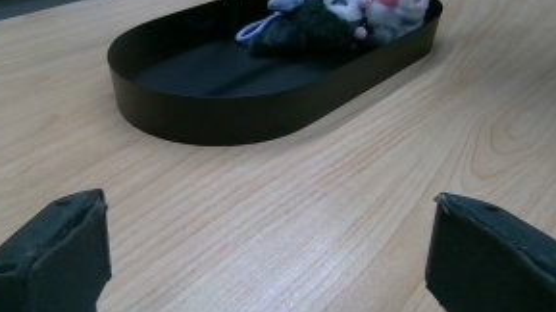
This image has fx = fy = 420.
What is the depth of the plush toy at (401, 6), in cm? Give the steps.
Real span ~ 4.2 cm
Edge pixels: (368, 6), (428, 6)
Span in the image = 428 - 368 = 60 px
Depth = focal length * real span / span in the image = 420 * 4.2 / 60 = 29.4 cm
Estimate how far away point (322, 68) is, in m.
0.314
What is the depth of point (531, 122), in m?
0.253
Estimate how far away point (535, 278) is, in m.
0.062
